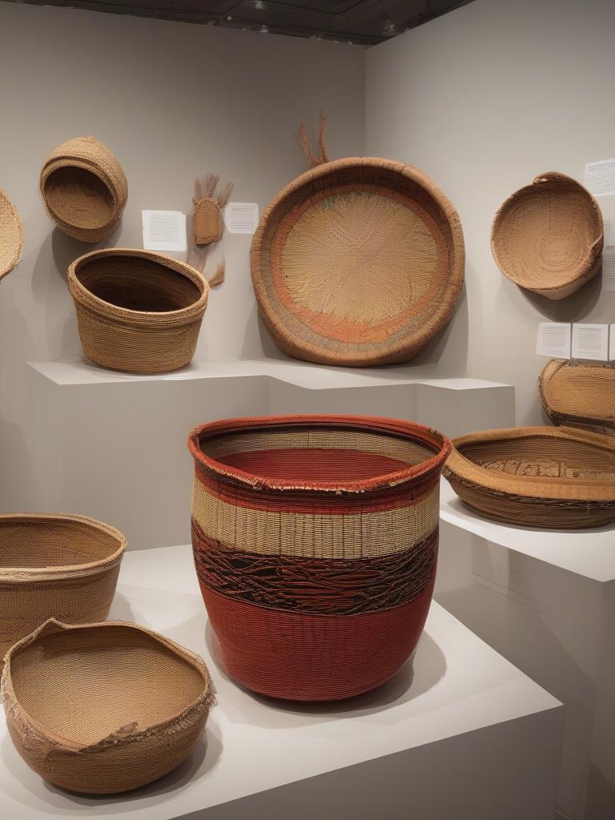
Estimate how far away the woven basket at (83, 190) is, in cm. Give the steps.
Opposite edges: (83, 136), (83, 243)
Real size ~ 34.9 cm
Apparent size = 243 - 136 = 107 px
Focal length ~ 850 px
Depth = focal length * real size / apparent size = 850 * 34.9 / 107 = 277.2 cm
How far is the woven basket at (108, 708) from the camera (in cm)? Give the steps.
Opposite edges: (2, 701), (214, 701)
Real size ~ 32.1 cm
Apparent size = 214 - 2 = 212 px
Depth = focal length * real size / apparent size = 850 * 32.1 / 212 = 128.7 cm
